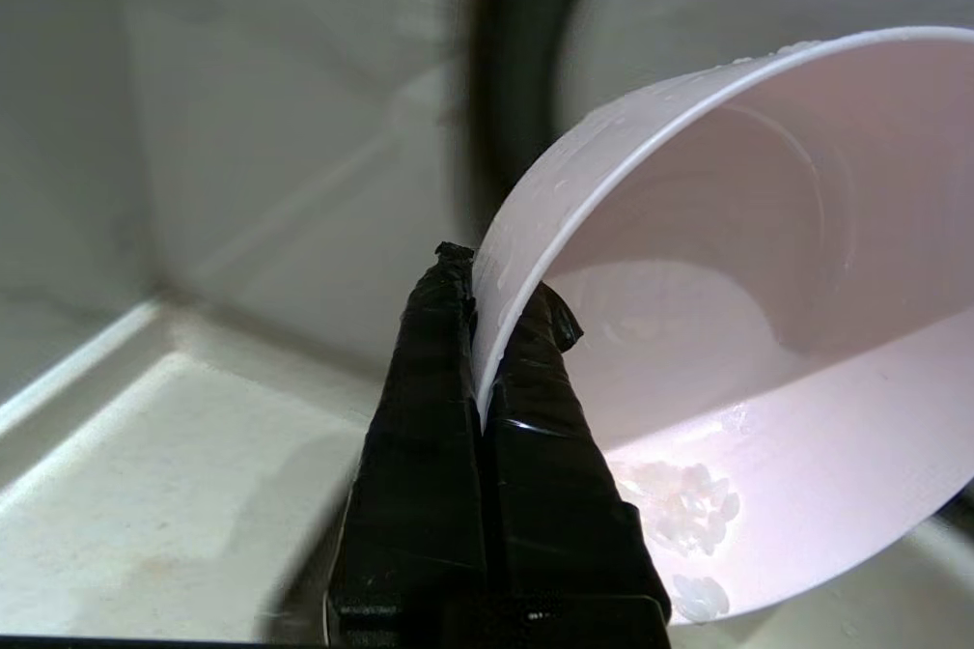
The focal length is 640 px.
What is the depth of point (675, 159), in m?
0.147
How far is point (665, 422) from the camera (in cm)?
17.5
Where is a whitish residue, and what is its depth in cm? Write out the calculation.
Pixel: (684, 500)
Edges: (675, 465), (675, 551)
Size in pixels = 551 - 465 = 86 px
True size ~ 2.2 cm
Distance from the camera = focal length * true size / size in pixels = 640 * 2.2 / 86 = 16.4 cm
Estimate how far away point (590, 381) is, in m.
0.172
